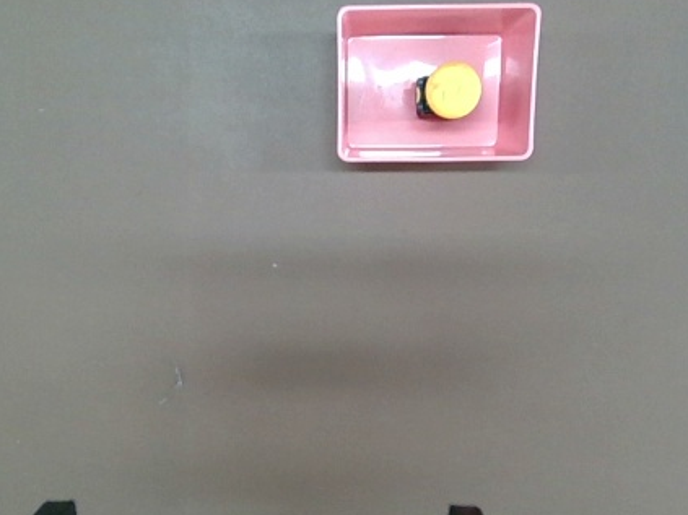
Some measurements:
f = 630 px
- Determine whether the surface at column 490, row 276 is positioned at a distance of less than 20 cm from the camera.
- no
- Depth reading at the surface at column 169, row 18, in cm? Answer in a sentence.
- From where the picture was taken, the surface at column 169, row 18 is about 52.0 cm away.
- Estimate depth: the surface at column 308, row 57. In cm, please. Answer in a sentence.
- Looking through the camera, the surface at column 308, row 57 is about 52.8 cm away.
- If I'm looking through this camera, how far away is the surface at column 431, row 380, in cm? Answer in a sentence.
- The depth of the surface at column 431, row 380 is 57.8 cm.
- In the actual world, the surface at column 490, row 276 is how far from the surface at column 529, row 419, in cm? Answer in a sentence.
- The segment joining the surface at column 490, row 276 and the surface at column 529, row 419 has a length of 14.3 cm.
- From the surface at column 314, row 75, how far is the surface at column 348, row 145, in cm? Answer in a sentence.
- A straight line from the surface at column 314, row 75 to the surface at column 348, row 145 would be 6.4 cm long.
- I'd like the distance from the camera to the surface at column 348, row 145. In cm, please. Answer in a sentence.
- The depth at the surface at column 348, row 145 is 53.7 cm.
